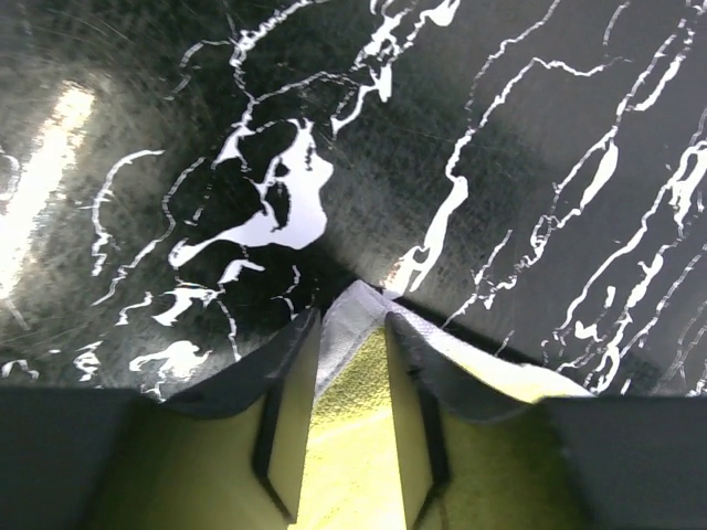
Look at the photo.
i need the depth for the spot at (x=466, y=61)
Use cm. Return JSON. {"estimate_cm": 13.9}
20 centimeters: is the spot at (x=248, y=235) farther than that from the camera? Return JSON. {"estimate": false}
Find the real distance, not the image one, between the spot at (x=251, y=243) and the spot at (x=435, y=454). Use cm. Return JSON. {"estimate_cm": 8.4}
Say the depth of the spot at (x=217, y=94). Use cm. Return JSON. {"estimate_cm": 11.7}
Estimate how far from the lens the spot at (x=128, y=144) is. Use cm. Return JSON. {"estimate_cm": 11.4}
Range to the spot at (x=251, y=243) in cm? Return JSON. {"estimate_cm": 13.5}
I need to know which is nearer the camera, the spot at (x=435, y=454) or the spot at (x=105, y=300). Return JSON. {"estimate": "spot at (x=435, y=454)"}
